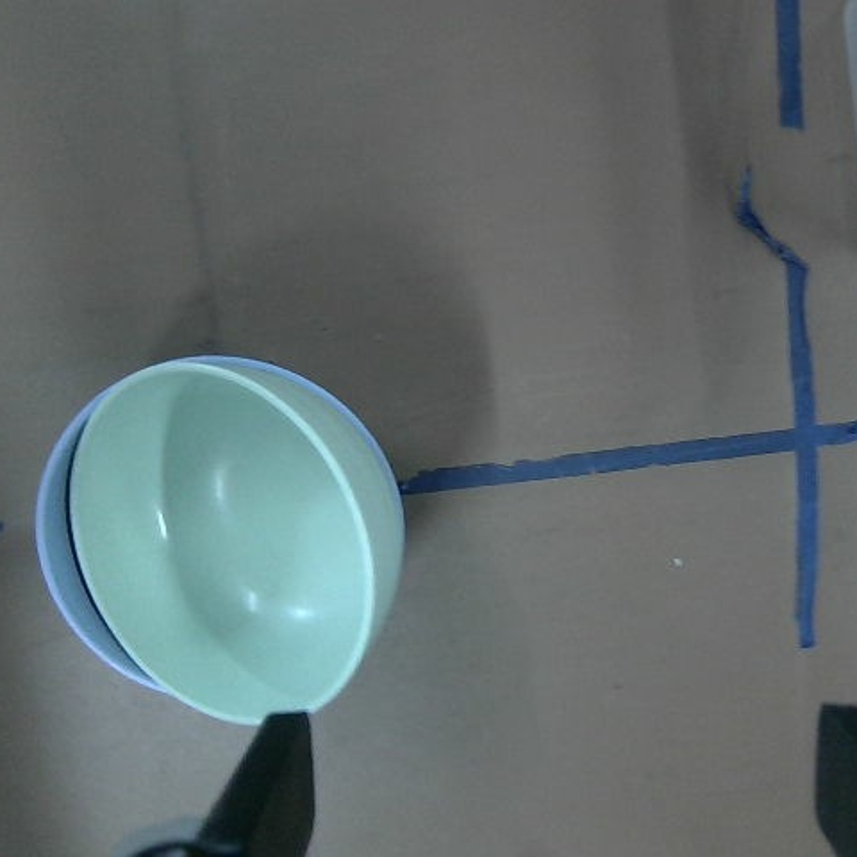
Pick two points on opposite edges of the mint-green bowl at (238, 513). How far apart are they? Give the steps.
True size ≈ 12.7 cm
Edges: (74, 540), (402, 540)
Size in pixels = 402 − 74 = 328 px
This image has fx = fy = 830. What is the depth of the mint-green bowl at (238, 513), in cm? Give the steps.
Distance = focal length × true size / size in pixels = 830 × 12.7 / 328 = 32.1 cm
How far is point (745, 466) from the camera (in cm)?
37.4
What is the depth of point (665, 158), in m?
0.350
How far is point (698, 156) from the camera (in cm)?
35.0
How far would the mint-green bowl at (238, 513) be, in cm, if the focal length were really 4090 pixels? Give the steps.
Distance = focal length × true size / size in pixels = 4090 × 12.7 / 328 = 158.4 cm
